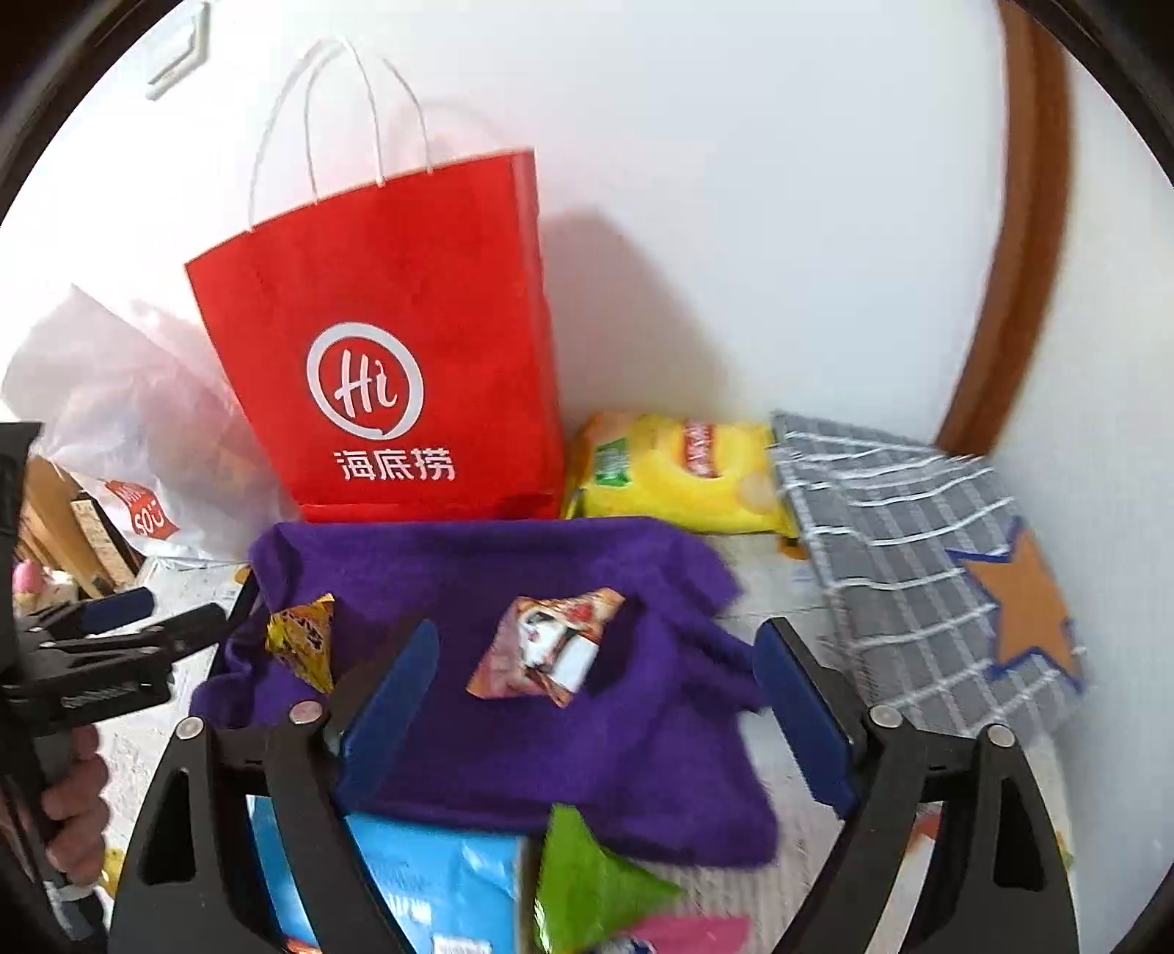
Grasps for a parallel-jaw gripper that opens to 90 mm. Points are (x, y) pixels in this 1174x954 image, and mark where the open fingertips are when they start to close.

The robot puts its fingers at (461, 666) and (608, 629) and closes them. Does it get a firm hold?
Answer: No

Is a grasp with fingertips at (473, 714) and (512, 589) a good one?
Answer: No

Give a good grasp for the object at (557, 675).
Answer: [[532, 721], [538, 587]]

